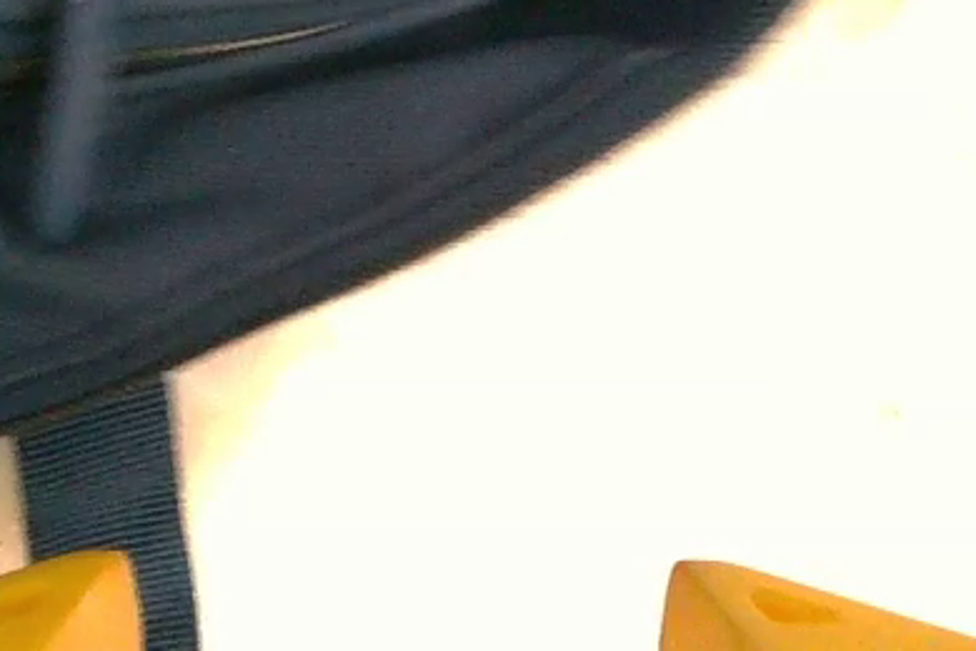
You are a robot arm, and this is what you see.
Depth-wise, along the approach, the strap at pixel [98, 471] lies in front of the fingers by 5.0 centimeters.
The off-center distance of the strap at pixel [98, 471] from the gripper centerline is 4.6 centimeters to the left.
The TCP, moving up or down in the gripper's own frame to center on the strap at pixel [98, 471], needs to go 2.4 centimeters down.
